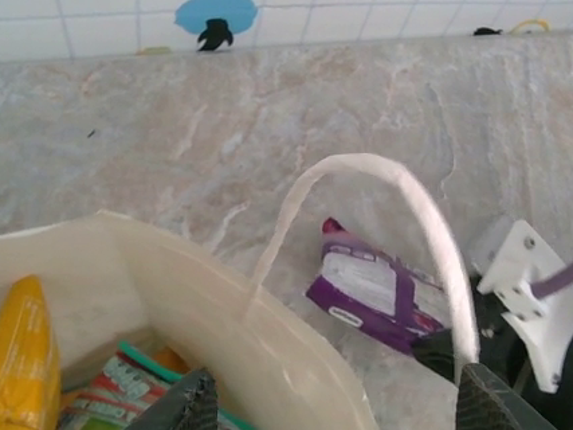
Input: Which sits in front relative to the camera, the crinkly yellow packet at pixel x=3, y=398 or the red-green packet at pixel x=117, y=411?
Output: The crinkly yellow packet
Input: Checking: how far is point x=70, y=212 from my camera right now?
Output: 47.0 centimetres
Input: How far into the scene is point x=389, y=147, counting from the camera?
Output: 57.0 centimetres
